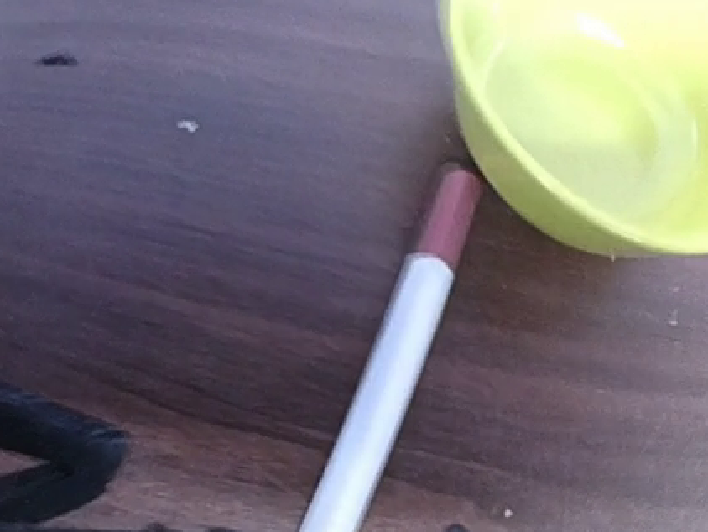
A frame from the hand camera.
what depth is the spot at pixel (490, 453) at Approximately 0.155 m.
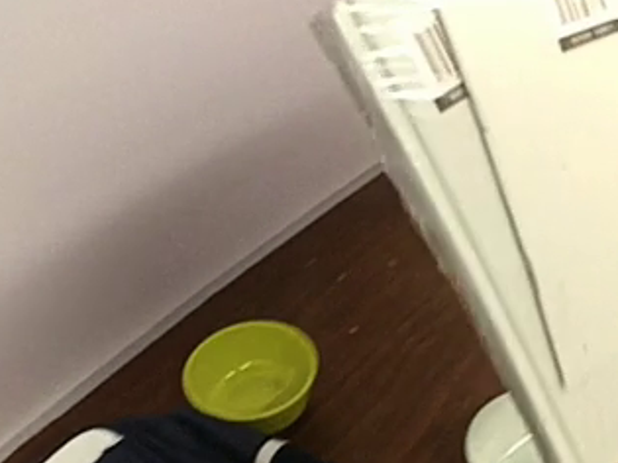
what depth is the spot at pixel (140, 307) at Approximately 0.683 m.
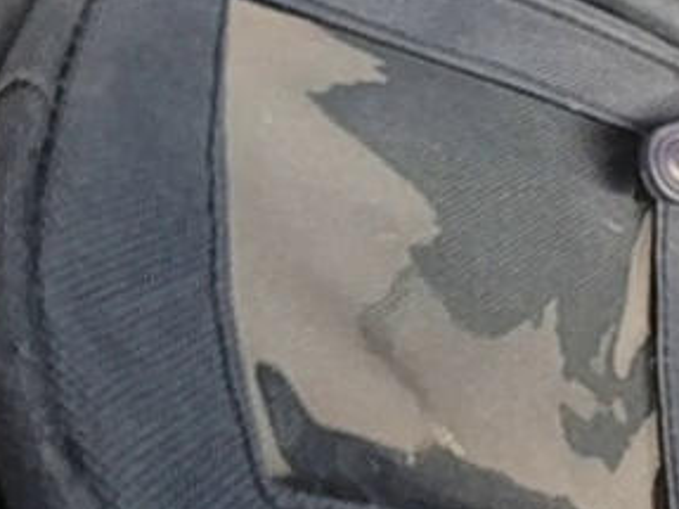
what depth is the spot at pixel (374, 207) at Approximately 0.108 m.
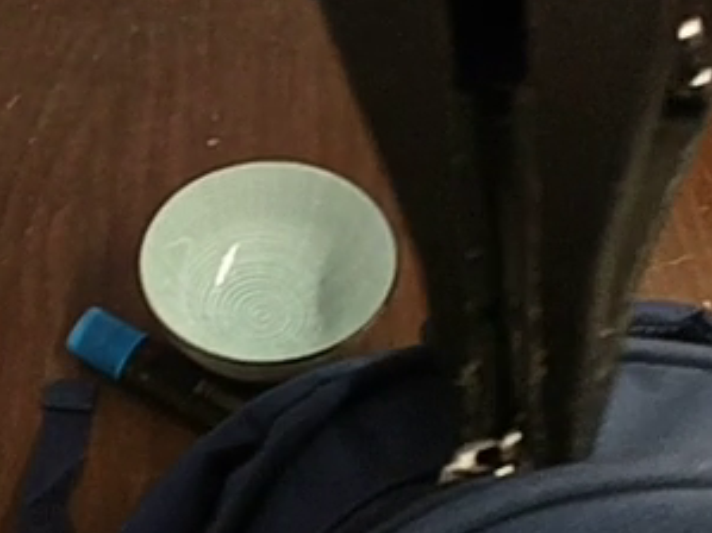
what depth is the spot at pixel (689, 531) at Approximately 0.097 m.
